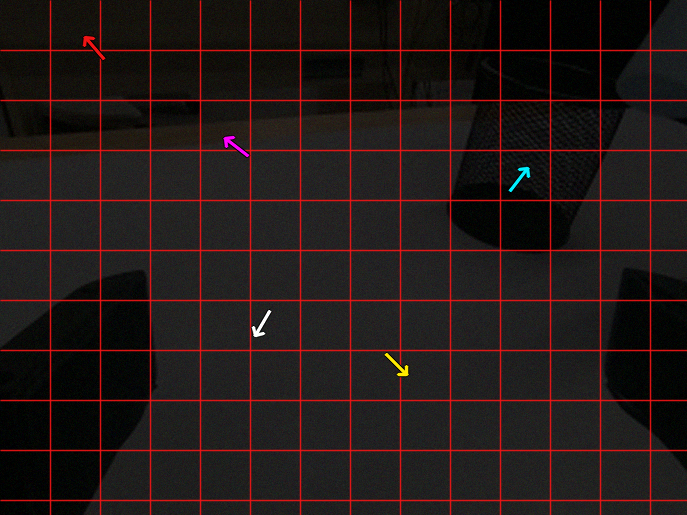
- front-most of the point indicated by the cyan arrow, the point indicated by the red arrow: The point indicated by the cyan arrow
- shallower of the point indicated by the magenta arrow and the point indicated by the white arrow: The point indicated by the white arrow
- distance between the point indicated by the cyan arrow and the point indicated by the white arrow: 18.4 cm
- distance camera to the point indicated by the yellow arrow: 22.0 cm
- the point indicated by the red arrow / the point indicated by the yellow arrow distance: 130.8 cm
